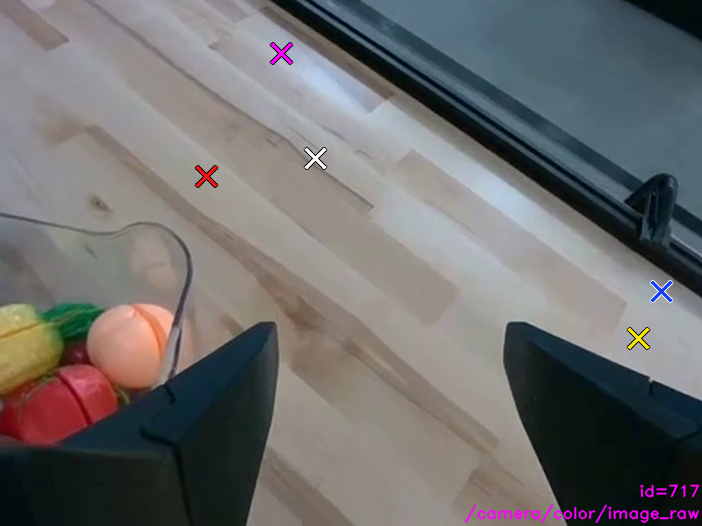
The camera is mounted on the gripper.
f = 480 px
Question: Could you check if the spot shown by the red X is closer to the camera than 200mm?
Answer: No

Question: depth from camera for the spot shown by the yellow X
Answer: The spot shown by the yellow X lies at roughly 369mm from the camera.

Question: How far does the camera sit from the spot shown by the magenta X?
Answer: The spot shown by the magenta X has a depth from the camera of 468mm.

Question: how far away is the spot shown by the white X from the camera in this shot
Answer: In camera coordinates, the spot shown by the white X has a depth of 411mm.

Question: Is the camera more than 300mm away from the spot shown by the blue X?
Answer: Yes

